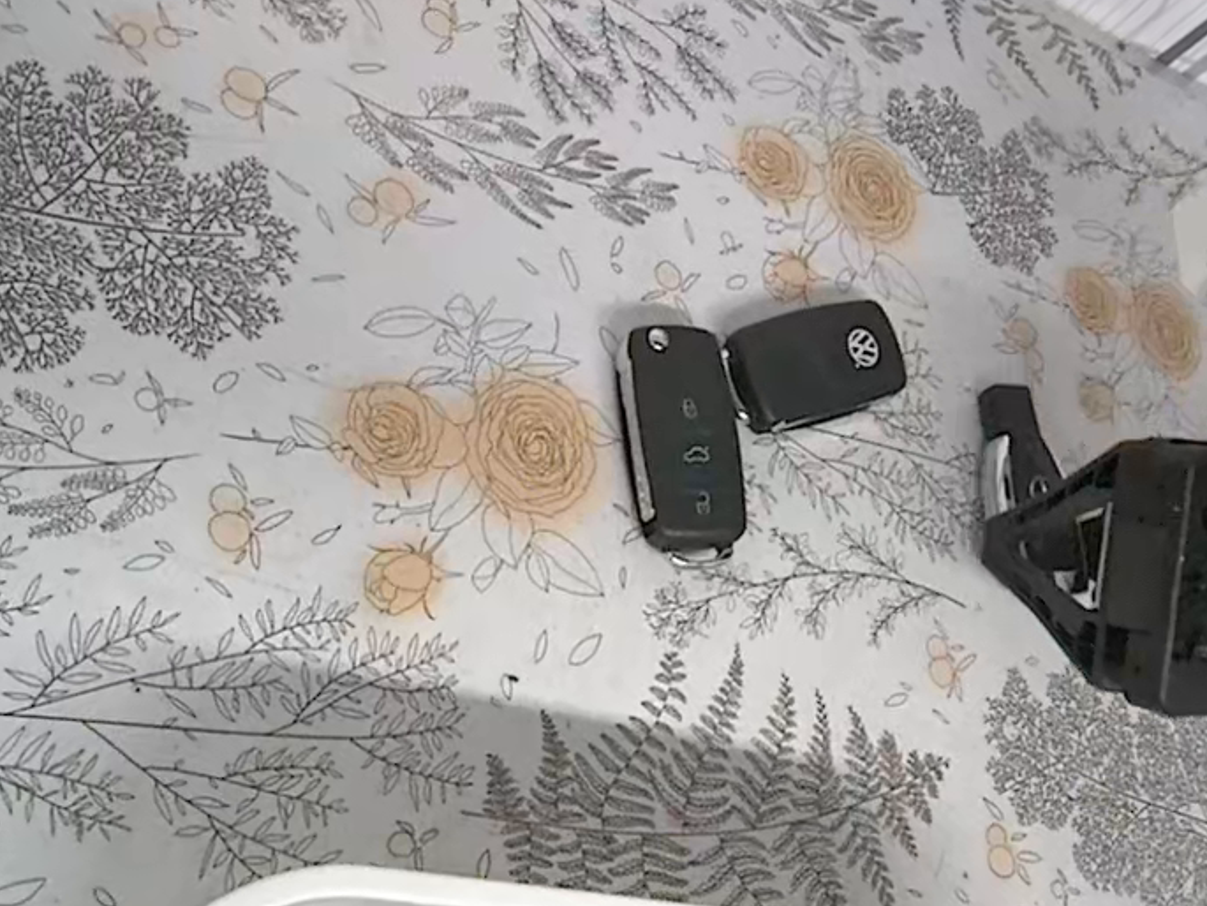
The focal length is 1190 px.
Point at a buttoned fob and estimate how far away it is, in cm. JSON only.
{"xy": [686, 430], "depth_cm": 35.1}
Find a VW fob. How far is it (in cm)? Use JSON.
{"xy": [809, 369], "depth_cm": 37.7}
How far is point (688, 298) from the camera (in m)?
0.383
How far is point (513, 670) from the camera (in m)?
0.329
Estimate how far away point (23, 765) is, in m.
0.271
